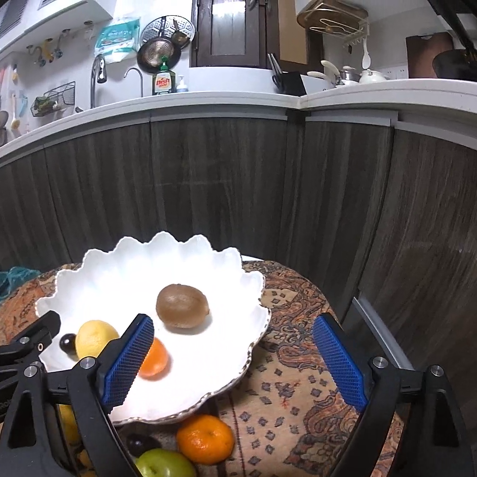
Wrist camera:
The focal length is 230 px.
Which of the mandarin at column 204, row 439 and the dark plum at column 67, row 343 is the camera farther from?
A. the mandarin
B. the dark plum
B
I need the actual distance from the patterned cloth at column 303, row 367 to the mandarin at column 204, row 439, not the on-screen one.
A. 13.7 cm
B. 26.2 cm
A
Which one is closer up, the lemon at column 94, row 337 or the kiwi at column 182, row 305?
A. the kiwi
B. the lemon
B
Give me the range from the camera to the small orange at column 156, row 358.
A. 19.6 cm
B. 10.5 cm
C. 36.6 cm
A
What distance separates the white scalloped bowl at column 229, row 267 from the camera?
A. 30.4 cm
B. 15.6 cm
A
